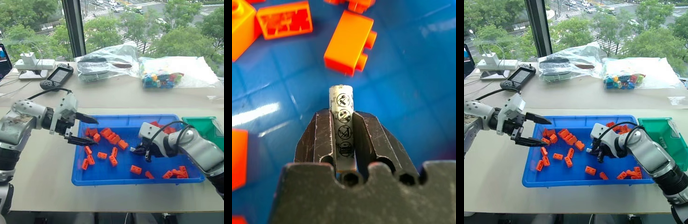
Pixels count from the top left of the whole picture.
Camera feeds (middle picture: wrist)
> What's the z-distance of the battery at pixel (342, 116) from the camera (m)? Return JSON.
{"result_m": 0.102}
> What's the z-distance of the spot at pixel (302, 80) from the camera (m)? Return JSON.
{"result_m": 0.115}
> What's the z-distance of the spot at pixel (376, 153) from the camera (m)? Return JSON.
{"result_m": 0.068}
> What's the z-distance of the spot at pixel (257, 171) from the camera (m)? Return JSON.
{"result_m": 0.103}
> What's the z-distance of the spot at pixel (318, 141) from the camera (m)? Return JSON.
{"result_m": 0.072}
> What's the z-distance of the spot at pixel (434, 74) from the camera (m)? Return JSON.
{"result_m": 0.119}
